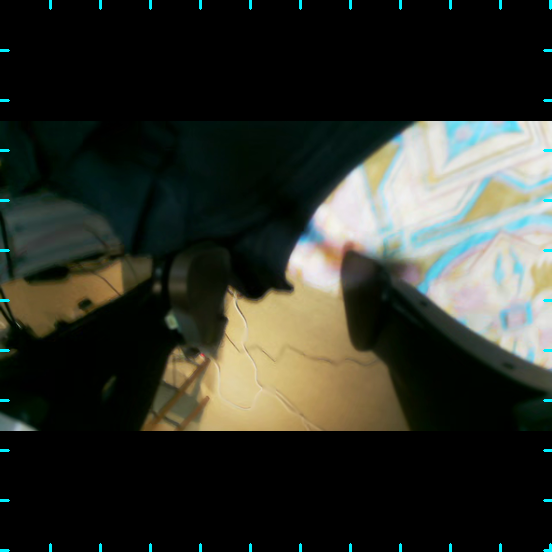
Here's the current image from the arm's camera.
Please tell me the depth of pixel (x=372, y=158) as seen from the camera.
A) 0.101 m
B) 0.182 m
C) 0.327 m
A)
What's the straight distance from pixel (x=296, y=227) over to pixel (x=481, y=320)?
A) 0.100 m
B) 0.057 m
A)
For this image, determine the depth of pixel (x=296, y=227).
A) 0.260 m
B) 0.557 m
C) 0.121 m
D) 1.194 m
C)
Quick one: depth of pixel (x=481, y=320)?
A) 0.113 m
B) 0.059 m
A)
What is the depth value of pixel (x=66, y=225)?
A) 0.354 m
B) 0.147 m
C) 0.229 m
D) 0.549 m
C)
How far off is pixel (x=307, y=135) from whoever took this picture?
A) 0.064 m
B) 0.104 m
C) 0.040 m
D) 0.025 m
B)
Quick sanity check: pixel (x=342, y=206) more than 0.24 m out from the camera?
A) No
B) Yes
A)
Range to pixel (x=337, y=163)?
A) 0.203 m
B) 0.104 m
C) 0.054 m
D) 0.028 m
B)
